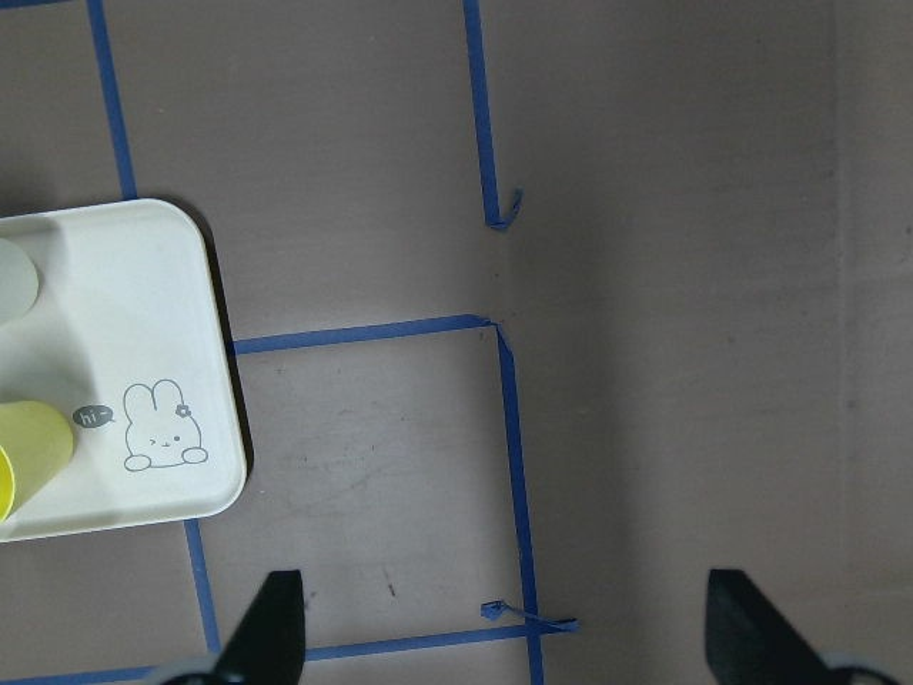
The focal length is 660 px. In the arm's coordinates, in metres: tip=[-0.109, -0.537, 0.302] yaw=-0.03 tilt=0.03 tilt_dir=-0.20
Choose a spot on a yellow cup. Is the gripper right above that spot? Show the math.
Yellow cup: pixel (27, 457)
Where the gripper would land: (469, 375)
Error right in the picture ≈ -0.274 m
Error up in the picture ≈ -0.032 m
Picture right, in the arm's axes = (cos(yaw), sin(yaw)) = (cos(-0.03), sin(-0.03)) = (1.000, -0.030)
Picture up, in the arm's axes = (-sin(yaw), cos(yaw)) = (0.030, 1.000)
Move = error right × picture right + error up × picture up = -0.274 × (1.000, -0.030) + (-0.032) × (0.030, 1.000) = (-0.275, -0.024) m
New position = tip + move = (-0.109, -0.537) + (-0.275, -0.024) = (-0.384, -0.561) m
Distance to move = √((-0.275)² + (-0.024)²) = 0.276 m
Lined up (within 0.02 m)? 0.276 ≥ 0.02, so no
